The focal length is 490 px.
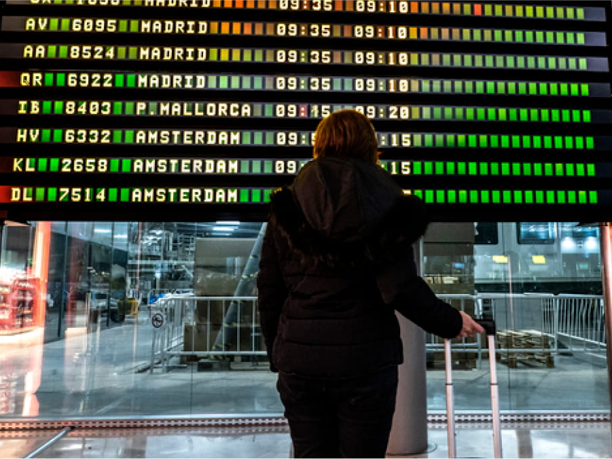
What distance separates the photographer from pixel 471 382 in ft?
17.9

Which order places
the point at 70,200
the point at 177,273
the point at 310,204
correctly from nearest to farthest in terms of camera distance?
the point at 310,204 < the point at 70,200 < the point at 177,273

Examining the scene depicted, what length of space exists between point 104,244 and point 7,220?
2.28 metres

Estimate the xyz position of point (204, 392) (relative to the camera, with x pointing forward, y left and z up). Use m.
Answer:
(5.21, 1.07, -1.71)

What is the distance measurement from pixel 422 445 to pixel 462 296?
6.80 ft

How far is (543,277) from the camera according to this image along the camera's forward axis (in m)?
5.38

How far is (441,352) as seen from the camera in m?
5.62

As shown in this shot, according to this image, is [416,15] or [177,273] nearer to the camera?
[416,15]

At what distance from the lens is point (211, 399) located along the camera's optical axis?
5150 mm

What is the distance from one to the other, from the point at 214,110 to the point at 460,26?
1.62 meters

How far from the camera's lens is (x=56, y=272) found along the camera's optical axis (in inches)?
202

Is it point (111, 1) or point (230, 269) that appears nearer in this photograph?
point (111, 1)

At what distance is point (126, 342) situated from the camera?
5.15m

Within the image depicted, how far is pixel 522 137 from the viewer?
296 centimetres

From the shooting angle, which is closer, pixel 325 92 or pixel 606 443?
pixel 325 92

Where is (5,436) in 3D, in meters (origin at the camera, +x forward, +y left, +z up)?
(4.42, 2.67, -1.84)

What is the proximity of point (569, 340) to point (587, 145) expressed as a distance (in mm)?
3280

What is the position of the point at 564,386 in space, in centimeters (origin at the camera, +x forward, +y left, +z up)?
(539, -285, -174)

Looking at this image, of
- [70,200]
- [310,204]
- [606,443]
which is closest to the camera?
[310,204]

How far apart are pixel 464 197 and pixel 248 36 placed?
162 centimetres

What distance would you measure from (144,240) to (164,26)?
8.99ft

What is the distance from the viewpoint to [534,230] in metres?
5.44

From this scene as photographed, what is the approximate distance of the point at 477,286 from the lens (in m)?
5.46
